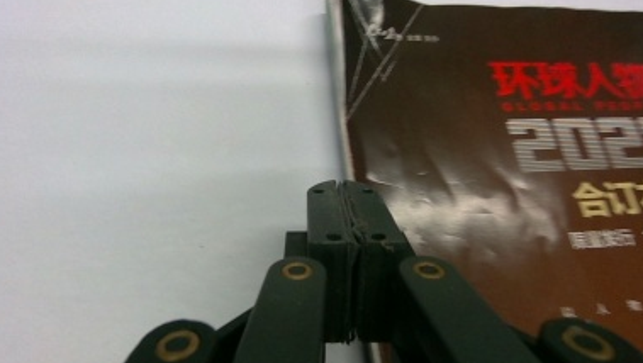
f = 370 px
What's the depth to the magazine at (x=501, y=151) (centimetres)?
13.7 centimetres
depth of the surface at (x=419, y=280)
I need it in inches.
2.6 inches
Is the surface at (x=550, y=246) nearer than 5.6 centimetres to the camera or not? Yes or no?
no
